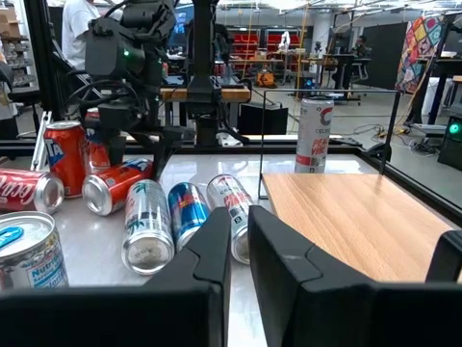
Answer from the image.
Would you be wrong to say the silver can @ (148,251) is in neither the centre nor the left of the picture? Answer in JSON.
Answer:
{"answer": "yes"}
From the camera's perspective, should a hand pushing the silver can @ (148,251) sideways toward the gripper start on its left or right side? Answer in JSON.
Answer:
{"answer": "left"}
